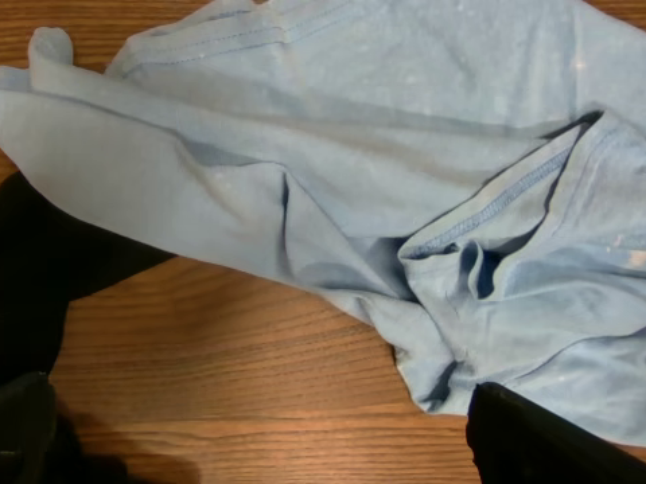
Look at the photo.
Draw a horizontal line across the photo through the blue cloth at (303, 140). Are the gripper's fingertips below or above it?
Below.

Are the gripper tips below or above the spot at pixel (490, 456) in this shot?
Above.

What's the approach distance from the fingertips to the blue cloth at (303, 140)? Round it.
Approximately 17 centimetres.

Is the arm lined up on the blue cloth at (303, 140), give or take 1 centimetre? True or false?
False.

